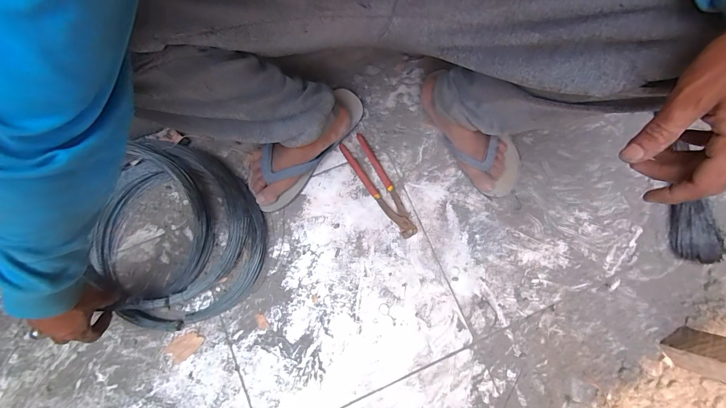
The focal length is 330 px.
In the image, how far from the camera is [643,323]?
60.1cm

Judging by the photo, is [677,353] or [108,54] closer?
[108,54]

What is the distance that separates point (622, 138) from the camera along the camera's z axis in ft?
2.220

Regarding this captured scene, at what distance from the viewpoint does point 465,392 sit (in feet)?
1.875

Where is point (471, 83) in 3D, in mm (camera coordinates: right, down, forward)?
(168, -187, 515)

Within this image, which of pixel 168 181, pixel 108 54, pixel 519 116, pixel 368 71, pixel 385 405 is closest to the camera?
pixel 108 54

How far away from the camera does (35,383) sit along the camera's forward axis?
21.00 inches

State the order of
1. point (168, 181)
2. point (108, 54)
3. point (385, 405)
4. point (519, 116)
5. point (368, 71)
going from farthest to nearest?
point (368, 71) → point (168, 181) → point (385, 405) → point (519, 116) → point (108, 54)

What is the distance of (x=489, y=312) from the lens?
0.601 meters

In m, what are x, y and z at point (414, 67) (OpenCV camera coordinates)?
(0.107, -0.283, 0.685)

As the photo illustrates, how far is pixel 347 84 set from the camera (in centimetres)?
69.2

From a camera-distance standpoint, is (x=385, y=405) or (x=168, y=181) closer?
(x=385, y=405)

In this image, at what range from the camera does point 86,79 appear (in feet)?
0.798

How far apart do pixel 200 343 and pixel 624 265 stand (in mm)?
780

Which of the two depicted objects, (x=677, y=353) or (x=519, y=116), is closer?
(x=519, y=116)

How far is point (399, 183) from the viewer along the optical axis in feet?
2.108

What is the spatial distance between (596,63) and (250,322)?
607 millimetres

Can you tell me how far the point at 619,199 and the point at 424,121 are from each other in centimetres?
41.5

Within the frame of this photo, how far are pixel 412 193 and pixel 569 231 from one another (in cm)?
30.9

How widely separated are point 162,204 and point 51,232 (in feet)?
1.002

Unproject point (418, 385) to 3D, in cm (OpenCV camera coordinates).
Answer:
(9.7, 31.3, 57.1)

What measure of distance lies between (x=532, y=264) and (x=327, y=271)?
1.255 feet

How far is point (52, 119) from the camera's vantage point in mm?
243
